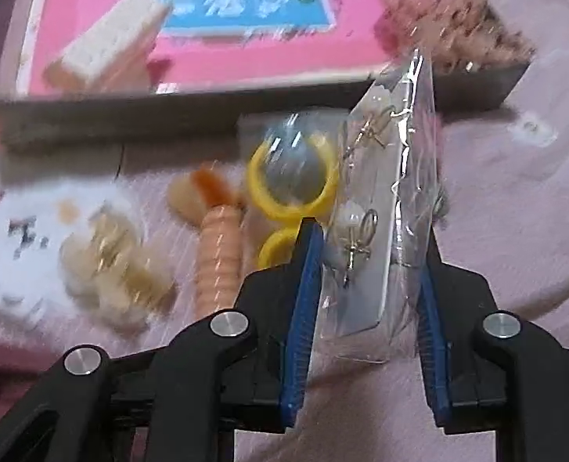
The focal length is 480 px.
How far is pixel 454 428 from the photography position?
71 millimetres

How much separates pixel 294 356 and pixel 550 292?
18.0 centimetres

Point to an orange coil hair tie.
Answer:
(218, 254)

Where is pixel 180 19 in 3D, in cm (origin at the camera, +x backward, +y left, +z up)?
(-26.6, 6.6, 12.3)

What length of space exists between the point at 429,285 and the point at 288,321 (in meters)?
0.028

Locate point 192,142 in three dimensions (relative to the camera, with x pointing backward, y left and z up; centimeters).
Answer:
(-22.9, 4.5, 4.1)

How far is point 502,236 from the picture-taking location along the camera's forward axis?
227 mm

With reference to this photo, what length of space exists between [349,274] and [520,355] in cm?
4.3

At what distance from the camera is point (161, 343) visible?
0.183 m

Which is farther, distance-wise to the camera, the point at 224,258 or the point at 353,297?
the point at 224,258

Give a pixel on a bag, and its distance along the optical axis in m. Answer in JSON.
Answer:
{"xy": [289, 180], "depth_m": 0.192}

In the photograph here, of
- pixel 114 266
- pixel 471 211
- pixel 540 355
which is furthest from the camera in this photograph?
pixel 471 211

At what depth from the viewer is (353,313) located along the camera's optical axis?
10.1cm

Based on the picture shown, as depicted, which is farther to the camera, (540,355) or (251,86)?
(251,86)

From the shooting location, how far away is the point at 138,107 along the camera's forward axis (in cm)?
20.0

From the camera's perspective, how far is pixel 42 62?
23.5 centimetres

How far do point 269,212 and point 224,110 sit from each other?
5.6 cm

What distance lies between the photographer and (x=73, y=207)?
204 mm

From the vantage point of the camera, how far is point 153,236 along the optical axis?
0.669 ft
